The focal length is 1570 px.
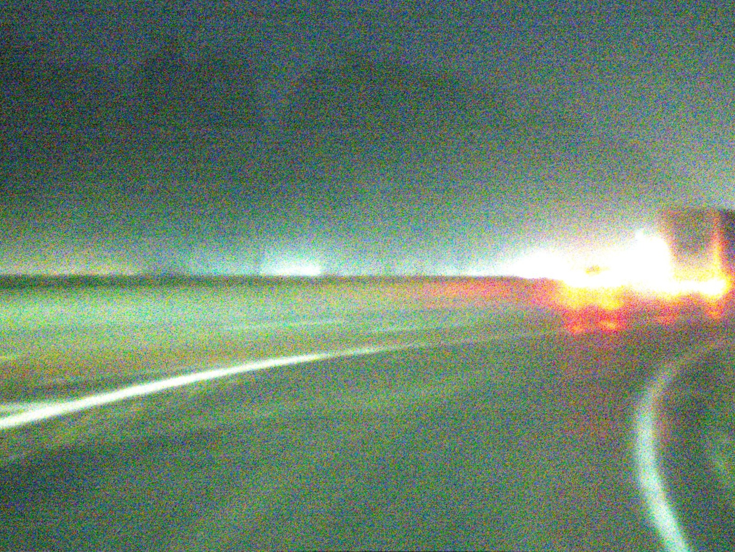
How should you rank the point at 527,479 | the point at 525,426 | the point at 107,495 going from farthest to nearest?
1. the point at 525,426
2. the point at 527,479
3. the point at 107,495

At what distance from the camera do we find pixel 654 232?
219 ft

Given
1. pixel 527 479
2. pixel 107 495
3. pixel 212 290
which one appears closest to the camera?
pixel 107 495

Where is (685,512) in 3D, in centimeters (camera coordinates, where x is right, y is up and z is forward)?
(199, -146, 982)

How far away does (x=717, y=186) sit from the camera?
6576cm

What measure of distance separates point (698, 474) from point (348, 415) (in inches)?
177

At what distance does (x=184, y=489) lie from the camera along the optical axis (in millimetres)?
9885

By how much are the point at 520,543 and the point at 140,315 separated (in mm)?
33917

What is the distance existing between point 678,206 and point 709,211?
4.42 ft

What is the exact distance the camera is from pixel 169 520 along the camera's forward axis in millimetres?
8825

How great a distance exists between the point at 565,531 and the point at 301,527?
1476mm

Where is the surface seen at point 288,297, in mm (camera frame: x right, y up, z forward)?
(-2448, -664, 48551)

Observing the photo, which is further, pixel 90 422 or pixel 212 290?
pixel 212 290

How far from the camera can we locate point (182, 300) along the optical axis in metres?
43.4

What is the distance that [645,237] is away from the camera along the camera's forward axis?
66902mm

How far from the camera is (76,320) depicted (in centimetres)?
3881

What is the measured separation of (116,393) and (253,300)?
100ft

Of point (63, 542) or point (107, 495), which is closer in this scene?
point (63, 542)

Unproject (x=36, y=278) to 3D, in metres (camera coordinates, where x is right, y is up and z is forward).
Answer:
(-8.47, -0.08, 40.38)

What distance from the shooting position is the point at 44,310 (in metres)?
37.8

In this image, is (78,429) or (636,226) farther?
(636,226)

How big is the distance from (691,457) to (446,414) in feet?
11.5

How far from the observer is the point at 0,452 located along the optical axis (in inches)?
454
